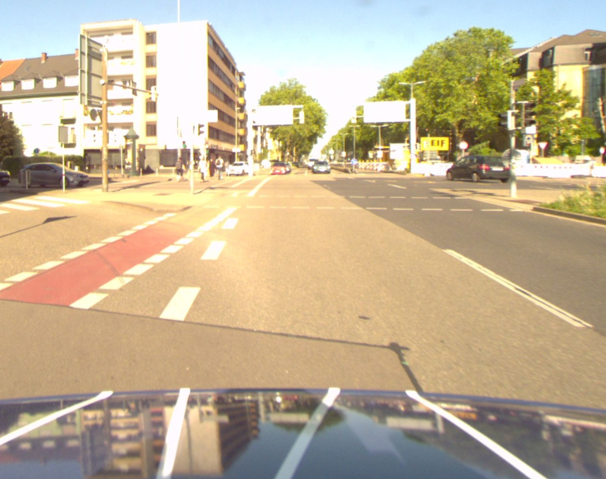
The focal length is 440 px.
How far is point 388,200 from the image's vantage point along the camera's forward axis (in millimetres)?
17912

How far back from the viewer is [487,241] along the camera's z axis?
966 centimetres

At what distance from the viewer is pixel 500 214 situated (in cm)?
1394

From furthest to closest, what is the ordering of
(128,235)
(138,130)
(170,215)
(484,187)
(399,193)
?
1. (138,130)
2. (484,187)
3. (399,193)
4. (170,215)
5. (128,235)

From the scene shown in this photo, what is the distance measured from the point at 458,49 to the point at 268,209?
209ft

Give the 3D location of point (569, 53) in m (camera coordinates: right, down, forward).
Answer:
(34.26, -25.57, 67.88)

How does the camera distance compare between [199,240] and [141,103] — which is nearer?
[199,240]

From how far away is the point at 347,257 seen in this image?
26.0ft

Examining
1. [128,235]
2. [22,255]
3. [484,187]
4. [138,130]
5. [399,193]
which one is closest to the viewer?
[22,255]

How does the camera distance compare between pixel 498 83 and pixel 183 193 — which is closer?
pixel 183 193

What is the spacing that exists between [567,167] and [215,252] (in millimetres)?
39151

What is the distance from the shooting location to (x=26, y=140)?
48.1 meters

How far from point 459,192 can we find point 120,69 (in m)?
39.8

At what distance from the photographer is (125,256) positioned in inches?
286

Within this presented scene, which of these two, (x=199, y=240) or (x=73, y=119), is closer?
(x=199, y=240)

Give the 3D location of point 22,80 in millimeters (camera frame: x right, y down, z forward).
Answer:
(-36551, -20226, 48437)

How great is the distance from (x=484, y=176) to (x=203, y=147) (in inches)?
924

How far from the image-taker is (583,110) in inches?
2725

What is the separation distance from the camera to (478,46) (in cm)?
6666

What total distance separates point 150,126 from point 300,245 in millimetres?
48167

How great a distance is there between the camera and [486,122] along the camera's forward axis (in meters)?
67.6

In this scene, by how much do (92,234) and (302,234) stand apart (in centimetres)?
470

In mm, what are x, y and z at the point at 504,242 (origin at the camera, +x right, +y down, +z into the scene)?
(3464, -32, 9525)
